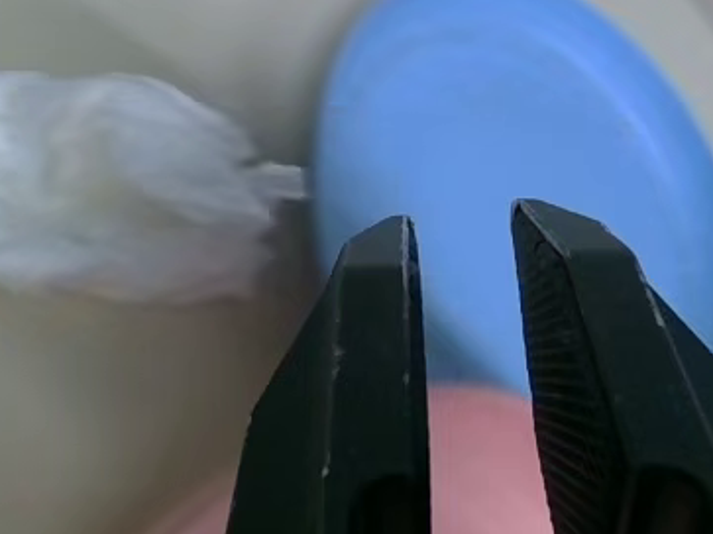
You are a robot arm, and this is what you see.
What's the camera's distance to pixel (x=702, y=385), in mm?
It's roughly 64 mm from the lens.
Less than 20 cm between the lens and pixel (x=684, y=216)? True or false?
False.
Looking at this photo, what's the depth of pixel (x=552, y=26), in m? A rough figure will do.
Estimated at 0.28 m.
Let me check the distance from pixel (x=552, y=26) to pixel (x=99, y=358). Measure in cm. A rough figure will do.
About 20 cm apart.
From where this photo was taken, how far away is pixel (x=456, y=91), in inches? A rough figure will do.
About 10 in.
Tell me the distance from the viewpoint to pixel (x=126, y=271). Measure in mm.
Approximately 180 mm.
